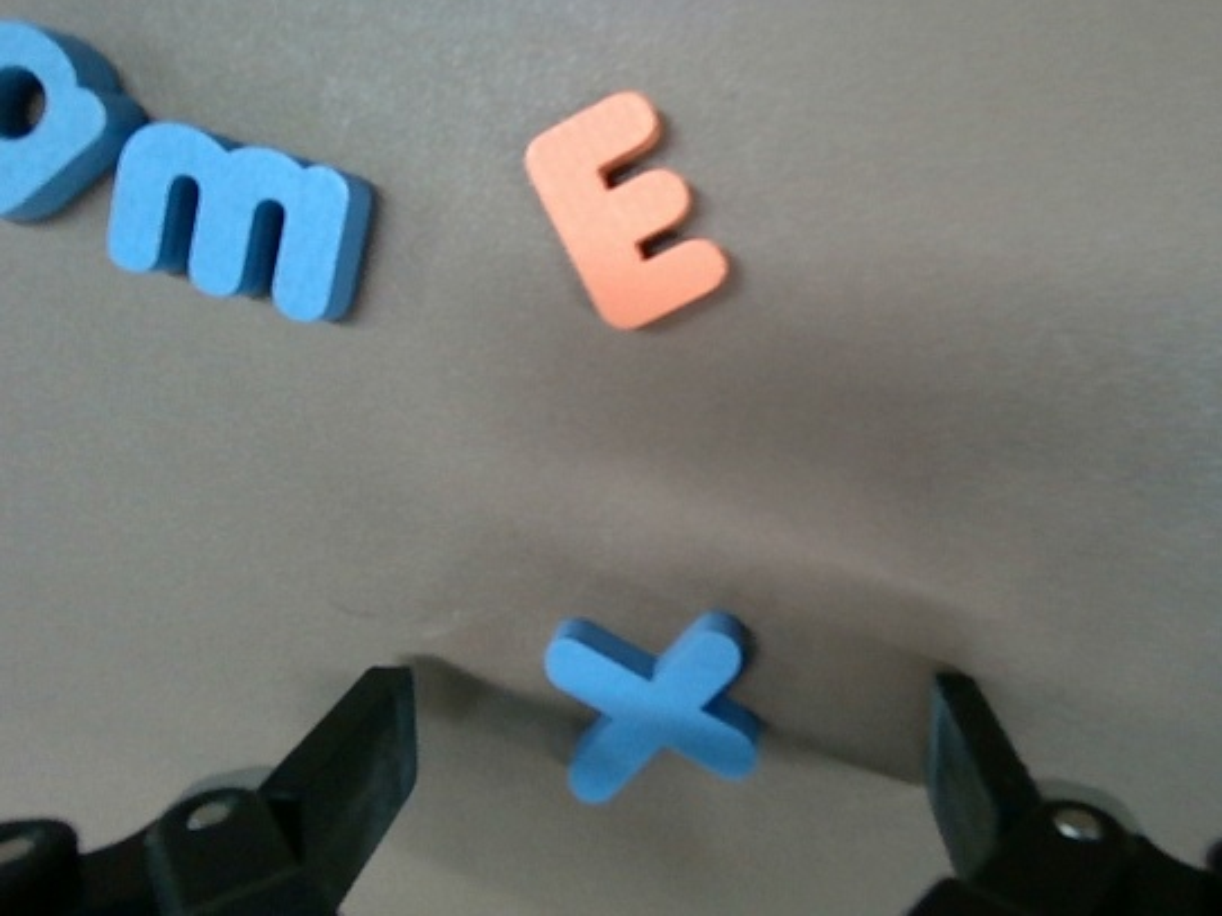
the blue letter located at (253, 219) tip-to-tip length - 4 cm
